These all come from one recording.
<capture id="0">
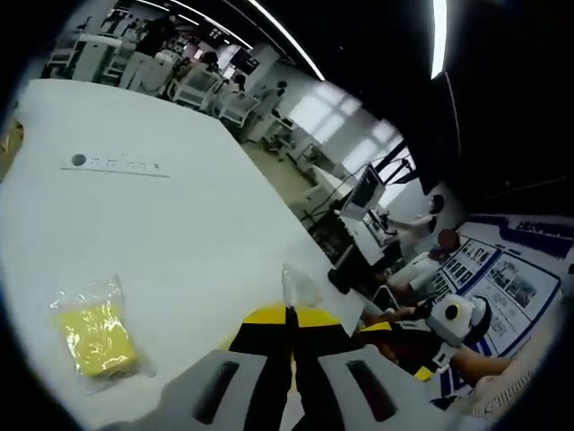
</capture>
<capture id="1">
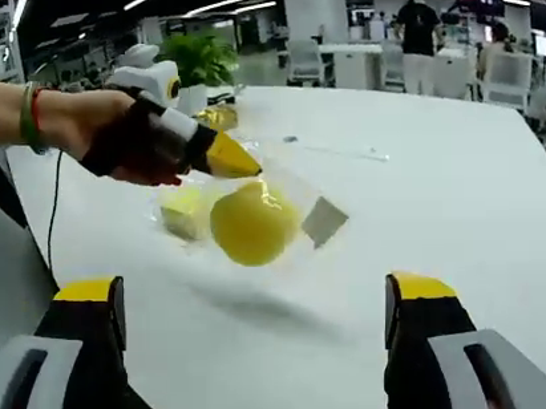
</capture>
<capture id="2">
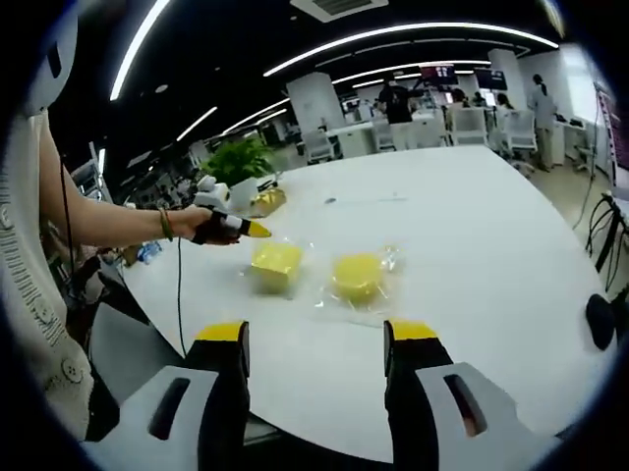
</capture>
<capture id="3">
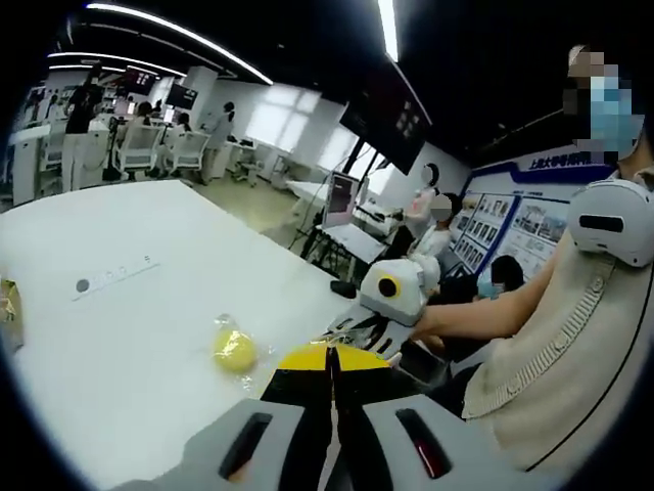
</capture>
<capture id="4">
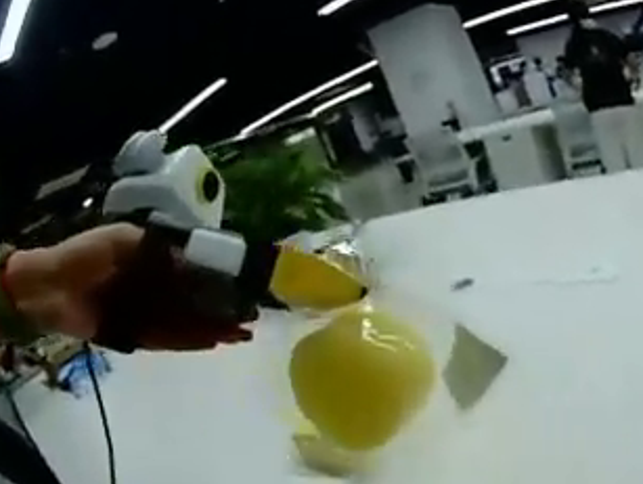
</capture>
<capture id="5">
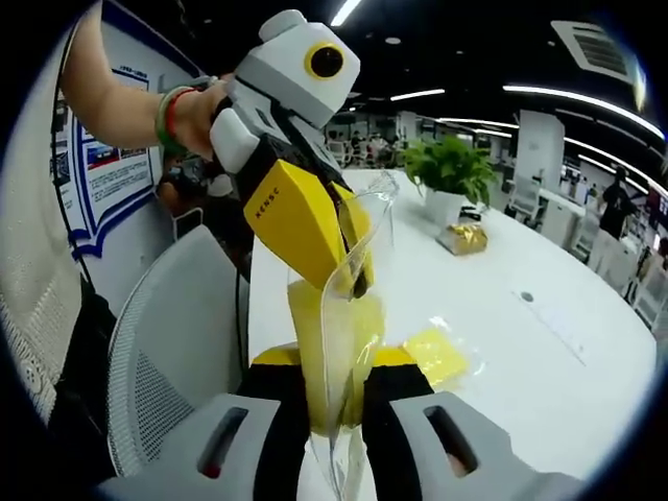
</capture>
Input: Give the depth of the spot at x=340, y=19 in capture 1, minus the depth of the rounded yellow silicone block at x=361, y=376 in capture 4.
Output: 4.28 m
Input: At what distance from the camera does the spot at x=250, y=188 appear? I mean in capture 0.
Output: ~0.65 m
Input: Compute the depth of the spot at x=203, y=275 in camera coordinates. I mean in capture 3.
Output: ~0.50 m
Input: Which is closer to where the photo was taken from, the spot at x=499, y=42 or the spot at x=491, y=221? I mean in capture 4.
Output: the spot at x=491, y=221
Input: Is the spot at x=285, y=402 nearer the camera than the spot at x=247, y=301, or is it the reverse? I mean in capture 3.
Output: the spot at x=285, y=402
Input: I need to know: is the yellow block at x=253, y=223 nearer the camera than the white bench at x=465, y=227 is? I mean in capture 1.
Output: yep
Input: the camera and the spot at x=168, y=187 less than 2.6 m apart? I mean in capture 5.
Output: yep
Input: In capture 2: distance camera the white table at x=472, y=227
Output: ~0.35 m
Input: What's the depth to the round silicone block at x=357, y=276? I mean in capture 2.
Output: ~0.31 m
